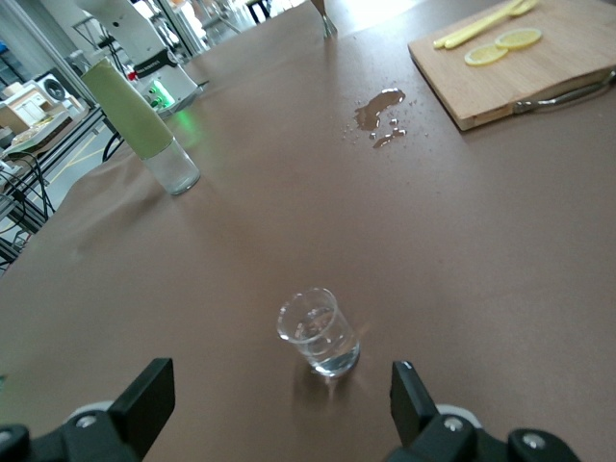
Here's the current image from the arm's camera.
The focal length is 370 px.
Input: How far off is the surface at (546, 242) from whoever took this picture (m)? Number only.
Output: 0.304
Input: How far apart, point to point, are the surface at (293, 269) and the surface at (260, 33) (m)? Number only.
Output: 1.335
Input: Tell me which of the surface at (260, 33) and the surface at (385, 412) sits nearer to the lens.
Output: surface at (385, 412)
